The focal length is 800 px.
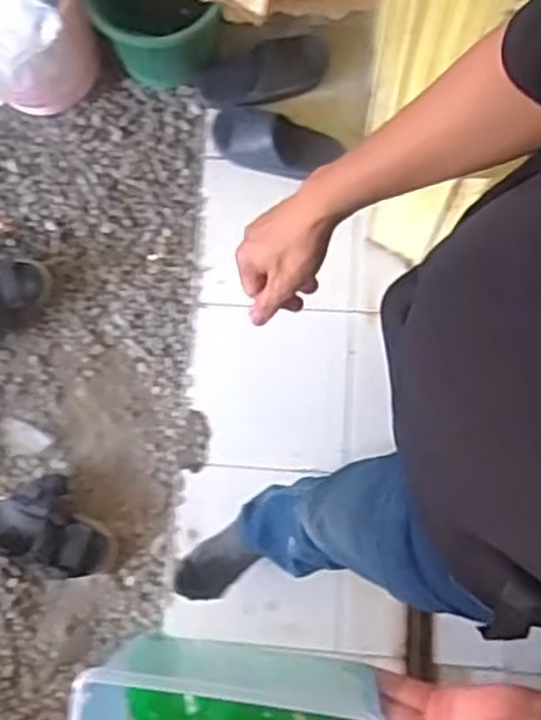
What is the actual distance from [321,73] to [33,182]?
1.965 ft

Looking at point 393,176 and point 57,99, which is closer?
point 393,176

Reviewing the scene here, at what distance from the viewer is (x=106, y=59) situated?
1511 mm

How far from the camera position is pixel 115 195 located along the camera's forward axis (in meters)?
1.529

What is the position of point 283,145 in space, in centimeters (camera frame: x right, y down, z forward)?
(2.3, -39.9, 147.3)

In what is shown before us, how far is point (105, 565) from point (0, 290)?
0.522 m

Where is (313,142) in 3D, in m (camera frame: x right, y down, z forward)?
(0.080, -0.408, 1.484)

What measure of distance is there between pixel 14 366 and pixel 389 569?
3.070 feet

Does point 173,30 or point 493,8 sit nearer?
point 493,8

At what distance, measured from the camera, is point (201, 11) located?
51.84 inches

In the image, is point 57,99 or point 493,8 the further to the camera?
point 57,99

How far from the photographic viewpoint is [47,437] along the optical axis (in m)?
1.448

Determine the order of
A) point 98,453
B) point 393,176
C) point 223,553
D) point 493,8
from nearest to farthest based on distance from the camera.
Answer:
1. point 393,176
2. point 493,8
3. point 223,553
4. point 98,453

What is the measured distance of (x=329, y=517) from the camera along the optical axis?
91.0 cm

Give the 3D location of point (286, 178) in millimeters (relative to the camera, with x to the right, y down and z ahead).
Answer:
(30, -338, 1474)

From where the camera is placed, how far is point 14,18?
1.239 meters

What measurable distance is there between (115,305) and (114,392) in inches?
6.44

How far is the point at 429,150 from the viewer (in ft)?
1.857

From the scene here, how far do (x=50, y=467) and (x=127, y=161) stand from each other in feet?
1.974

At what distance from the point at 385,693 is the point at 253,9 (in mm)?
1094

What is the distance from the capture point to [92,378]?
148.3 centimetres

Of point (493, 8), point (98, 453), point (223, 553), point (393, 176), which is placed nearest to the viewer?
point (393, 176)

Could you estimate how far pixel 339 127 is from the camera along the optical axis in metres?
1.522
